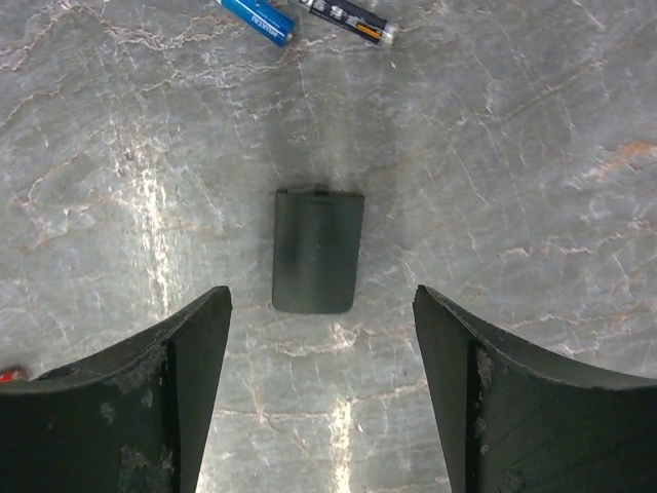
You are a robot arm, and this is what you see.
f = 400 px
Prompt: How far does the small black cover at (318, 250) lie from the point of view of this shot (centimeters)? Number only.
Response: 17.7

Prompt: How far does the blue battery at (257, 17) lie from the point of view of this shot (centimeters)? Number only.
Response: 14.4

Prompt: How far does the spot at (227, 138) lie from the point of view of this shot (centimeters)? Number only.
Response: 16.5

